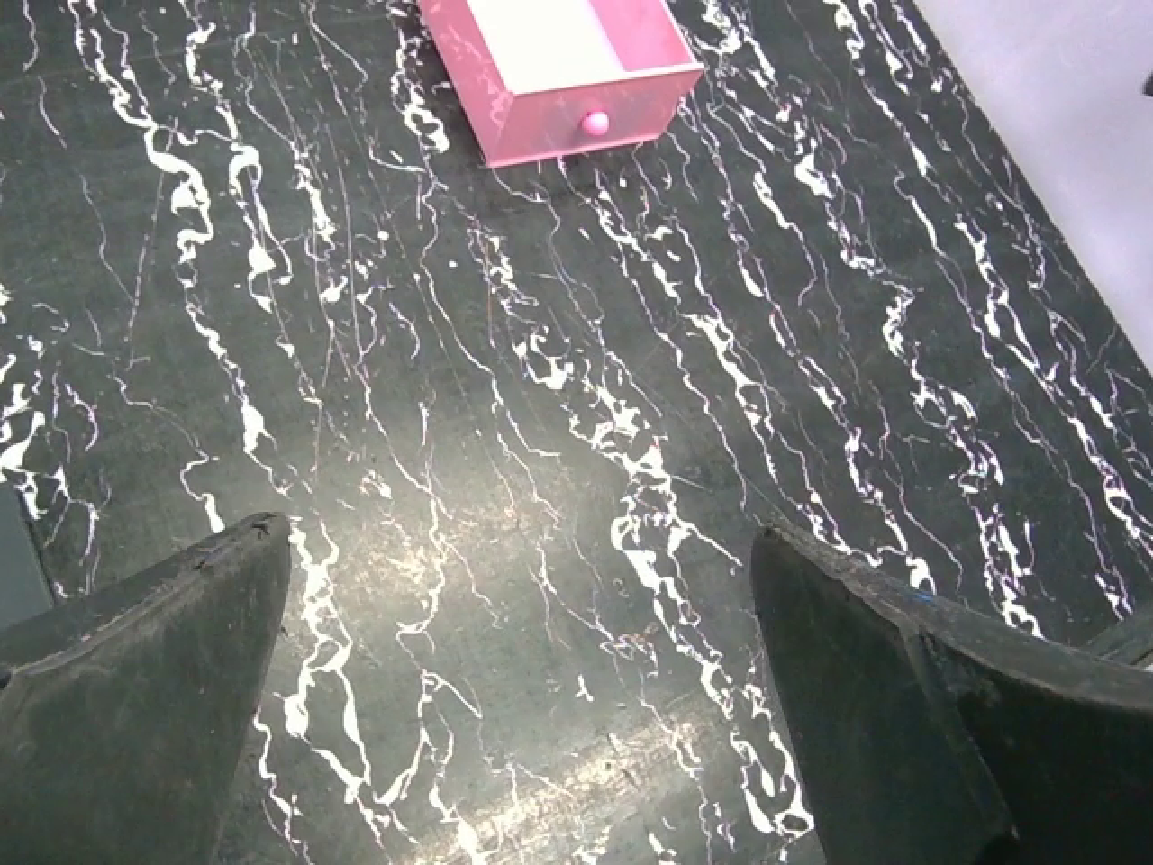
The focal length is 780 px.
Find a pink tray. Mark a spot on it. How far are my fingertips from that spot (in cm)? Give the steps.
Where the fingertips would meet: pixel (517, 533), depth ≈ 14.9 cm
Pink tray: pixel (584, 98), depth ≈ 52.1 cm
Ahead = object depth - fingertip depth = 52.1 - 14.9 = 37.2 cm
Right of the fingertips ≈ 3.9 cm
Down from the fingertips ≈ -24.7 cm
Total distance = sqrt(ahead^2 + right^2 + down^2) = sqrt(37.2^2 + 3.9^2 + (-24.7)^2) = 44.8 cm
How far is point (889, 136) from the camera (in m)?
0.683
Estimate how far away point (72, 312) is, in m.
0.443
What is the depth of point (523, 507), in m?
0.479
